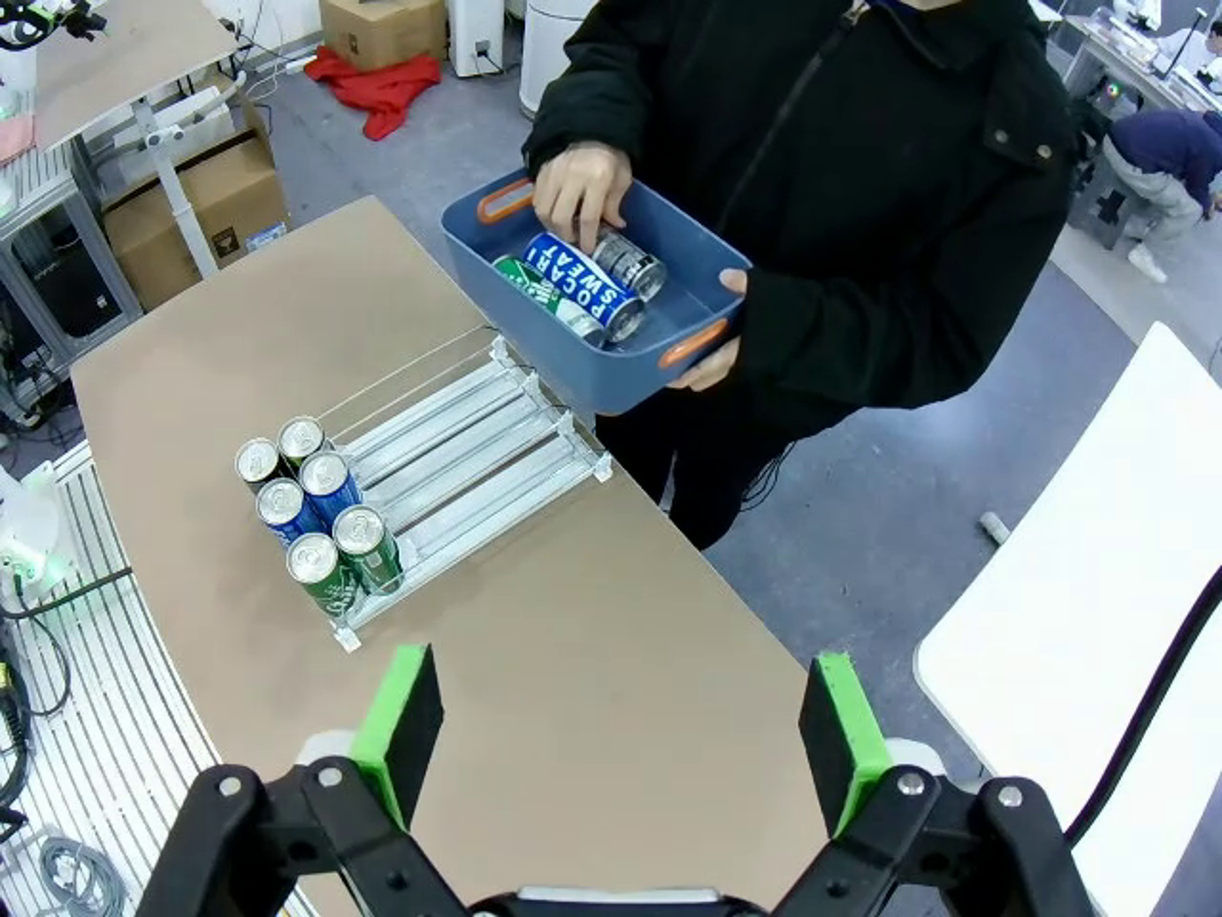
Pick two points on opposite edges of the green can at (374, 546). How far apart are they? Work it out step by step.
Real size ≈ 4.9 cm
Endpoints: (348, 561), (392, 537)
Apparent size = √((392 - 348)² + (561 - 537)²) = 50 px
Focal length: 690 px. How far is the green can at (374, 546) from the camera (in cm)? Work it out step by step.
Depth = focal length × real size / apparent size = 690 × 4.9 / 50 = 67.6 cm
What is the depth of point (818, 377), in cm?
62.3
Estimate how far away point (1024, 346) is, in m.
2.310
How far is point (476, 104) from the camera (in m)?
2.604
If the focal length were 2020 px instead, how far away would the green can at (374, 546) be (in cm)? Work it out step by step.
Depth = focal length × real size / apparent size = 2020 × 4.9 / 50 = 198.0 cm
